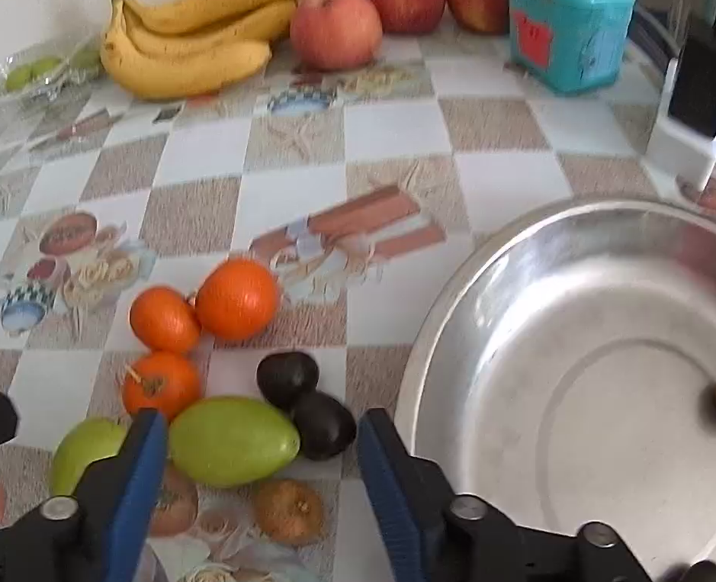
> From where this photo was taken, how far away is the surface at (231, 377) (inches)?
about 8.2 in
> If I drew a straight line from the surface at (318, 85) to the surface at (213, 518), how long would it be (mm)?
about 297 mm
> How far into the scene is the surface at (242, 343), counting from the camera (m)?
about 0.219 m
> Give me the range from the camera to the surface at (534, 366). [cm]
about 19.6 cm
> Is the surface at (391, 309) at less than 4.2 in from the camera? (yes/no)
no
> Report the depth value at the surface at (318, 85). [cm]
about 33.0 cm
